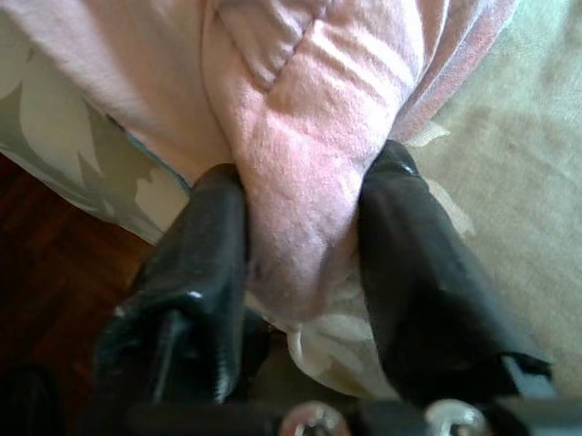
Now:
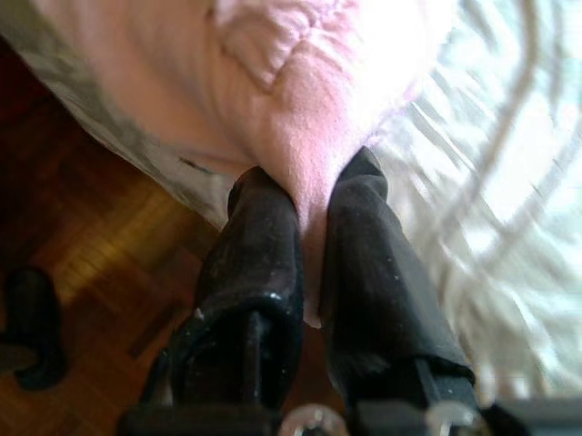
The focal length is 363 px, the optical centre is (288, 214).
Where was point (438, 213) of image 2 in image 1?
out of view
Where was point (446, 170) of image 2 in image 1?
out of view
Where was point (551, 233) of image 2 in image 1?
out of view
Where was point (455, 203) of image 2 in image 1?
out of view
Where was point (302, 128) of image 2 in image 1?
moved
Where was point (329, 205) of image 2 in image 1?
moved
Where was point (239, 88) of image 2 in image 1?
moved
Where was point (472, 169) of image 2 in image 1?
out of view
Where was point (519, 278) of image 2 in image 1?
out of view
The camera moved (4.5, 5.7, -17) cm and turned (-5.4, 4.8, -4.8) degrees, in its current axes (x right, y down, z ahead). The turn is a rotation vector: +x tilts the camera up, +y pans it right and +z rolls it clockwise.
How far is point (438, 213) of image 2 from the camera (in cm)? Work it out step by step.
Match in image 1: out of view, so can't triangulate
Depth by eye ≈ 27.2 cm
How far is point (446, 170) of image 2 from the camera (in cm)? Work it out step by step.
Match in image 1: out of view, so can't triangulate
Depth by eye ≈ 27.2 cm
